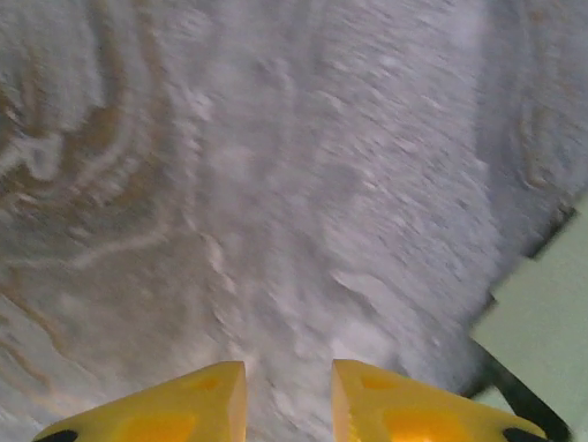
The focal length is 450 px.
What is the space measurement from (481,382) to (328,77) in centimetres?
12.7

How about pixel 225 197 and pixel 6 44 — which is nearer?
pixel 6 44

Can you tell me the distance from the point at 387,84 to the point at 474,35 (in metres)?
0.03

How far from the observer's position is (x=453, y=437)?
0.213 feet

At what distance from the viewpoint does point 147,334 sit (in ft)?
0.33

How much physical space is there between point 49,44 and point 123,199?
1.21 inches

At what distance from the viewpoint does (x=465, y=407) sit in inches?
2.71

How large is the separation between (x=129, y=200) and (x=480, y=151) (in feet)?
0.33

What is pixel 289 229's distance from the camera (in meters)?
0.11

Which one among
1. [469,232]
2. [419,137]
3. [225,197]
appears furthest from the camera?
[469,232]

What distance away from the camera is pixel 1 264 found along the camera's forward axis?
8.2 centimetres

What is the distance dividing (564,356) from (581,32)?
101 millimetres

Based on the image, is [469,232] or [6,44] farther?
[469,232]

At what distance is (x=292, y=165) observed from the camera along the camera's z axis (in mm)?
106

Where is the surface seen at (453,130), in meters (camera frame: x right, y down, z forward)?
(0.045, -0.025, 0.127)

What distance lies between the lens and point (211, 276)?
0.340 feet

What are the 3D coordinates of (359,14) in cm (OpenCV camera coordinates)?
(1.5, -4.8, 10.3)

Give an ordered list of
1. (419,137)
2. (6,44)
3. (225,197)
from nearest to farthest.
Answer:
(6,44), (225,197), (419,137)

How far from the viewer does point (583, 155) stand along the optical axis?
16.0 centimetres

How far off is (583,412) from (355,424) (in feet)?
0.36

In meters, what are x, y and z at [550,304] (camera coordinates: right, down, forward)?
(0.084, 0.027, 0.151)

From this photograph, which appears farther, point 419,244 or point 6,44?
point 419,244

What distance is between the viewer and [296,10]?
3.78 inches
